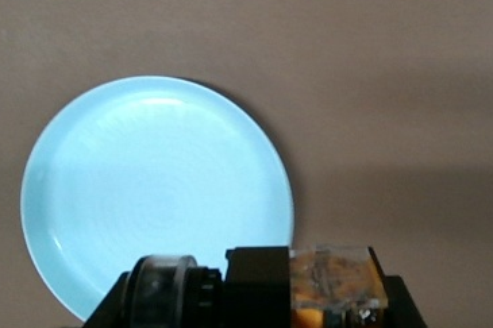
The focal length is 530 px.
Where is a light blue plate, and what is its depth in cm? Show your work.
Position in the image: (150, 166)
Endpoints: (23, 226), (269, 140)
Size in pixels = sqrt((269 - 23)^2 + (226 - 140)^2) = 261 px
Actual size: about 17.7 cm
Depth = focal length * actual size / size in pixels = 530 * 17.7 / 261 = 35.9 cm
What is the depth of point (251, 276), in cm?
13.5
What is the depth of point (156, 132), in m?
0.351
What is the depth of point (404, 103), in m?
0.352
